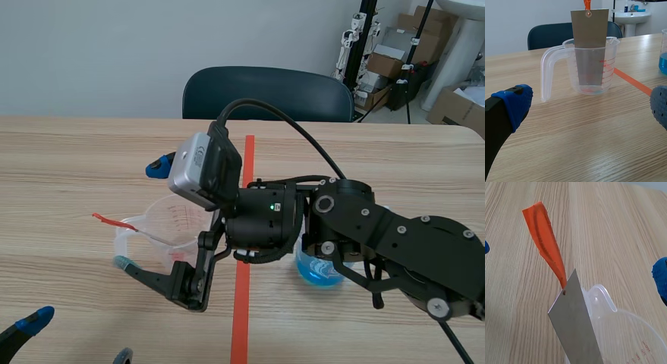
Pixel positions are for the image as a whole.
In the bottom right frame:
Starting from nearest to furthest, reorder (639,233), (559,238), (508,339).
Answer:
(508,339) → (559,238) → (639,233)

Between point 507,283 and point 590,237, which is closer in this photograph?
point 507,283

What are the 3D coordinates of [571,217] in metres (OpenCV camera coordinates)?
(-0.010, -0.119, 0.448)

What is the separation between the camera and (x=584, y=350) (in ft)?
0.614

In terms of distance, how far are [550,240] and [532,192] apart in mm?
400

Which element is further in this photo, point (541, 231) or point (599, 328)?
point (599, 328)

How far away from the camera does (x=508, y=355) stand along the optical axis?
9.50 inches

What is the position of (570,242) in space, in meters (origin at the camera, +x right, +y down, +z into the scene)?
(-0.011, -0.056, 0.391)

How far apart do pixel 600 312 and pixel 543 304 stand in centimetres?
10.8

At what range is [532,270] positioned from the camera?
0.329m

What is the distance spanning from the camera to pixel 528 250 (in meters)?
0.355

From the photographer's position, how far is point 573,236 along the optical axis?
1.332 feet

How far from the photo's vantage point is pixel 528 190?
0.487m

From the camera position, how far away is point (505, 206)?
42.3 centimetres

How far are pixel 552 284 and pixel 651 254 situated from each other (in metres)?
0.224

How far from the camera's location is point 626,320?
0.206 metres

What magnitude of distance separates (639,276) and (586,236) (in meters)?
0.129

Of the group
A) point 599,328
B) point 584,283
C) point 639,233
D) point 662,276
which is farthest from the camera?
point 639,233

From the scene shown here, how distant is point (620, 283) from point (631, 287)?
0.068 feet

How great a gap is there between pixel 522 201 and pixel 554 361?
0.338 meters

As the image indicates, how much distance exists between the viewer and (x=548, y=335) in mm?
265

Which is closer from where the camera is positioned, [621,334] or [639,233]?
[621,334]

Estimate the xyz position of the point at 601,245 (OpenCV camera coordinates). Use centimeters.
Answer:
(5.0, -5.4, 40.6)
